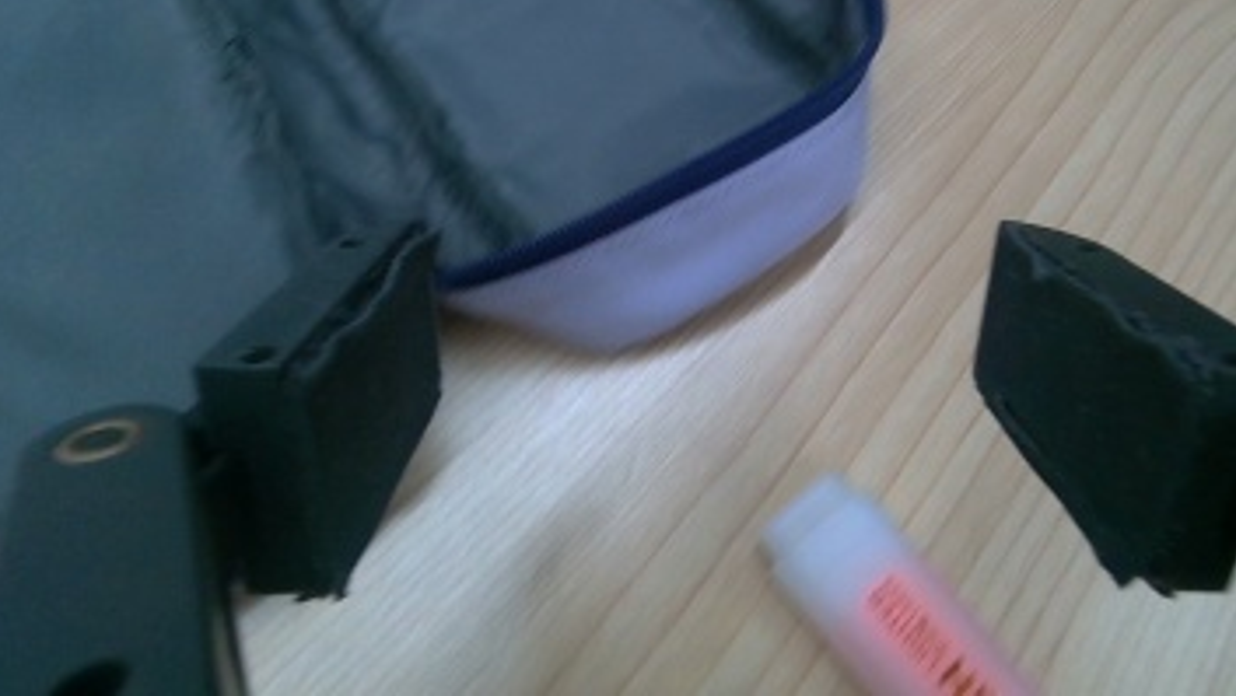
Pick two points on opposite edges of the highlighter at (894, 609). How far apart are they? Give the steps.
True size ≈ 2.3 cm
Opposite edges: (838, 656), (933, 578)
Size in pixels = √((933 − 838)² + (656 − 578)²) = 123 px
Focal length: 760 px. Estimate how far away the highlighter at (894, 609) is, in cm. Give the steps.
Distance = focal length × true size / size in pixels = 760 × 2.3 / 123 = 14.2 cm
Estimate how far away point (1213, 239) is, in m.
0.199
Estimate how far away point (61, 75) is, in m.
0.202
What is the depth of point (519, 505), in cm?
16.0
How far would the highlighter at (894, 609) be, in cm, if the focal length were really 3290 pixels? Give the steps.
Distance = focal length × true size / size in pixels = 3290 × 2.3 / 123 = 61.5 cm
